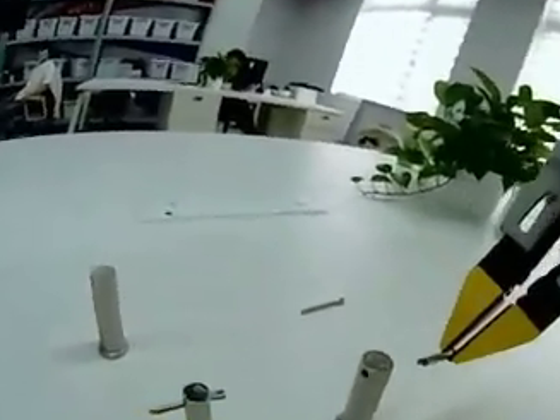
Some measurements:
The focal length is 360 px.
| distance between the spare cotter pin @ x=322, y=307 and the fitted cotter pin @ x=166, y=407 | 0.18 m. |
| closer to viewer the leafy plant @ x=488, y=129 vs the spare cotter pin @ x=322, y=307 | The spare cotter pin. |
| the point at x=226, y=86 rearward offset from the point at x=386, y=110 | 1.36 m. |
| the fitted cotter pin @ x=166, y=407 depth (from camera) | 0.20 m. |
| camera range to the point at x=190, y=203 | 0.53 m. |
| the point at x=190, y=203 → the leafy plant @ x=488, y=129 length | 0.62 m. |
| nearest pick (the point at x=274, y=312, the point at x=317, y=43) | The point at x=274, y=312. |
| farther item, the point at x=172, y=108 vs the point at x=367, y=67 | The point at x=367, y=67. |
